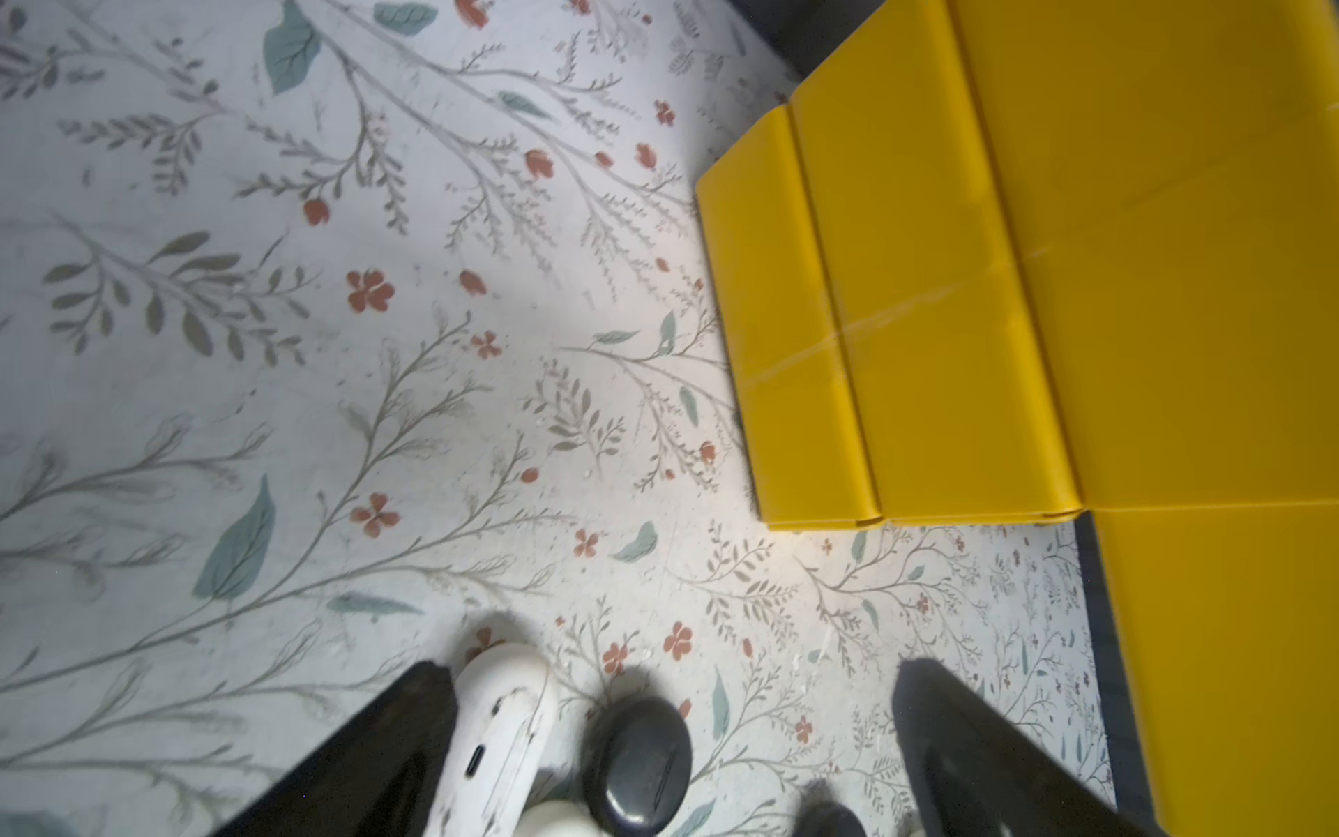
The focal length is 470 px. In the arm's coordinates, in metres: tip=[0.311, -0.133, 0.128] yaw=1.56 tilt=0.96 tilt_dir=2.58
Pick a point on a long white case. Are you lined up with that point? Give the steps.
Long white case: at (500, 732)
Where the gripper would land, going straight down: (494, 633)
Error right in the picture ≈ -0.003 m
Error up in the picture ≈ -0.027 m
Picture right, in the arm's axes = (cos(yaw), sin(yaw)) = (cos(1.56), sin(1.56)) = (0.011, 1.000)
Picture up, in the arm's axes = (-sin(yaw), cos(yaw)) = (-1.000, 0.011)
Move = error right · picture right + error up · picture up = -0.003 · (0.011, 1.000) + (-0.027) · (-1.000, 0.011) = (0.027, -0.003) m
Goal = tip + move = (0.311, -0.133) + (0.027, -0.003) = (0.338, -0.136) m
Distance to move = √(0.027² + (-0.003)²) = 0.027 m
Lined up (within 0.02 m)? 0.027 ≥ 0.02, so no
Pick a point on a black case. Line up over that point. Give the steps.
Black case: at (638, 760)
Where the gripper would land, going straight down: (494, 633)
Error right in the picture ≈ 0.057 m
Error up in the picture ≈ -0.046 m
Picture right, in the arm's axes = (cos(yaw), sin(yaw)) = (cos(1.56), sin(1.56)) = (0.011, 1.000)
Picture up, in the arm's axes = (-sin(yaw), cos(yaw)) = (-1.000, 0.011)
Move = error right · picture right + error up · picture up = 0.057 · (0.011, 1.000) + (-0.046) · (-1.000, 0.011) = (0.047, 0.056) m
Goal = tip + move = (0.311, -0.133) + (0.047, 0.056) = (0.358, -0.077) m
Distance to move = √(0.047² + 0.056²) = 0.073 m
Lined up already (within 0.02 m)? 0.073 ≥ 0.02, so no
